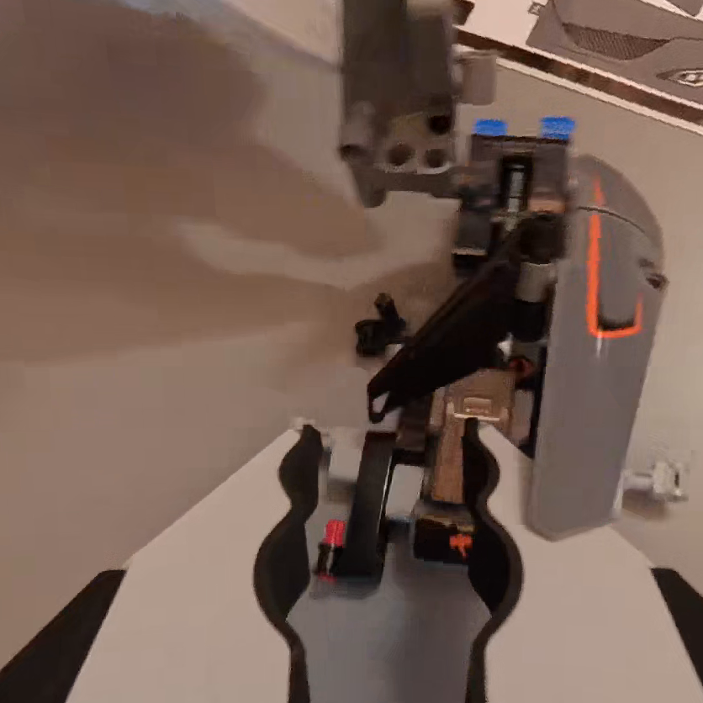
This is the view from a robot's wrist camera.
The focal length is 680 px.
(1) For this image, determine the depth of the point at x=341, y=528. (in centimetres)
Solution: Around 16.5 cm.
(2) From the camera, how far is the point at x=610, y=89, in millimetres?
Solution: Around 208 mm.
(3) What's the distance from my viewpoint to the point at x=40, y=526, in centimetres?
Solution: Around 20.2 cm.
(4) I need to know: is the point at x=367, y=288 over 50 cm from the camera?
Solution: Nope.
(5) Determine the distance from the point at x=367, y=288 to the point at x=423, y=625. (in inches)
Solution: Around 3.8 in.
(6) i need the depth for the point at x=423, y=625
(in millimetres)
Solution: Around 165 mm.
